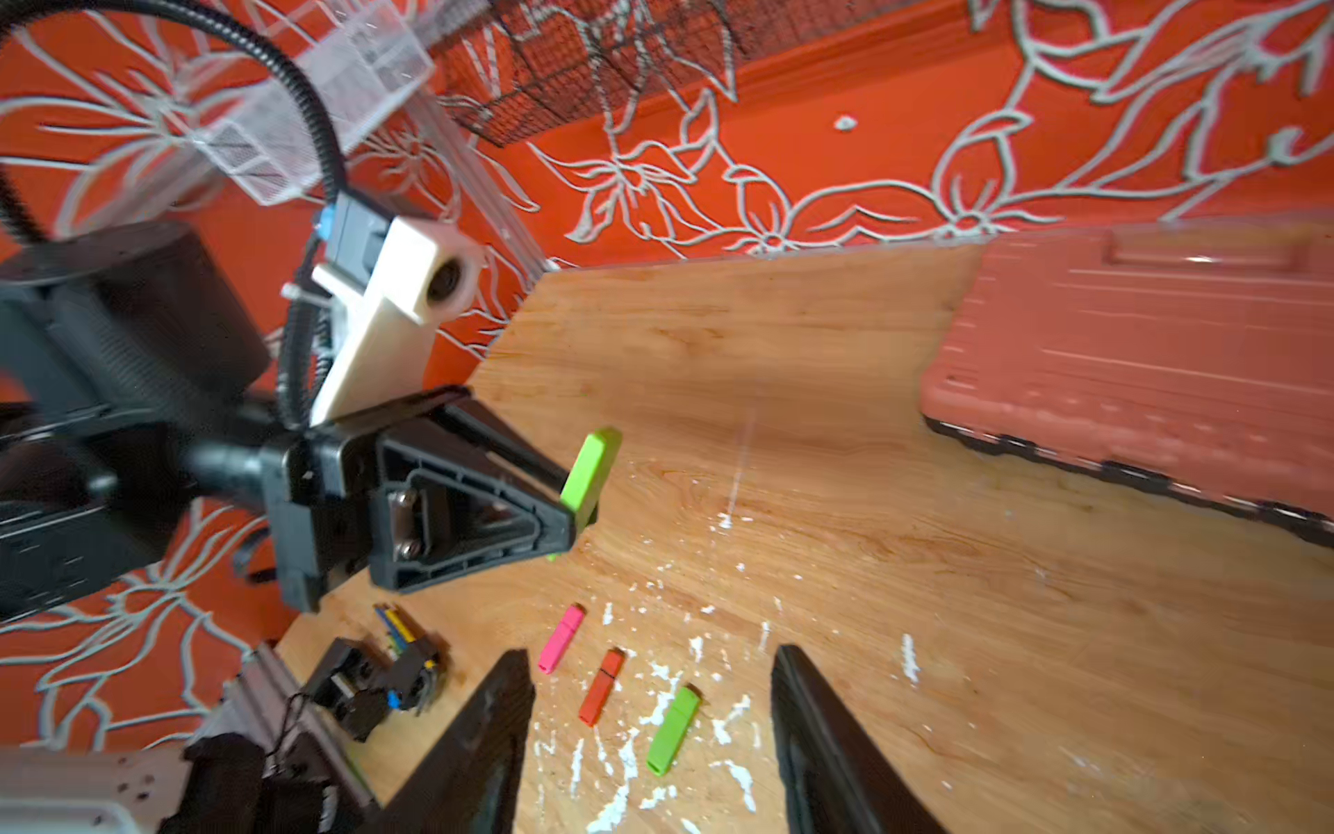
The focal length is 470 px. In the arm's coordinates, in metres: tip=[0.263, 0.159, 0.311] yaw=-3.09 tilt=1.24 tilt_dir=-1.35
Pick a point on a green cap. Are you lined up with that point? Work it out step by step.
Green cap: pixel (683, 707)
Spot straight below the gripper: (865, 799)
Gap right in the image ≈ -0.119 m
Gap up in the image ≈ 0.055 m
Image right, in the arm's axes = (cos(yaw), sin(yaw)) = (cos(-3.09), sin(-3.09)) = (-0.999, -0.052)
Image up, in the arm's axes = (-sin(yaw), cos(yaw)) = (0.052, -0.999)
Move = gap right × image right + gap up × image up = -0.119 × (-0.999, -0.052) + 0.055 × (0.052, -0.999) = (0.122, -0.049) m
New position = tip + move = (0.263, 0.159) + (0.122, -0.049) = (0.385, 0.110) m
Distance to move = √(0.122² + (-0.049)²) = 0.131 m
Lined up (within 0.02 m)? 0.131 ≥ 0.02, so no
